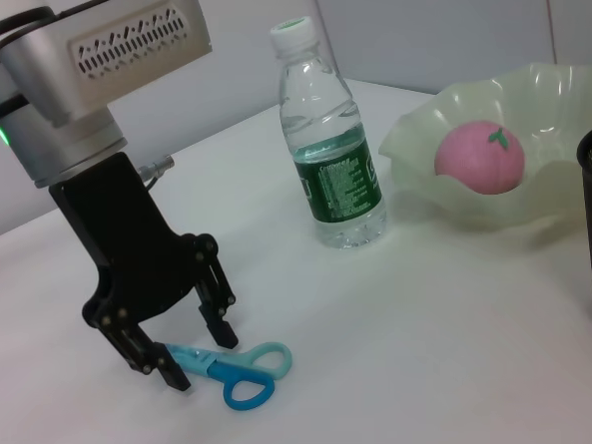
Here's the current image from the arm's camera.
Along the viewing direction, how far away is point [549, 292]? (in centimetres) Just the number.
=> 37.2
Order point [442, 26] and point [372, 167] by distance to the camera: which is closest?
=> point [372, 167]
The plate at [538, 115] is how far from point [200, 250]? (in centimetres) Just the number.
=> 33.7
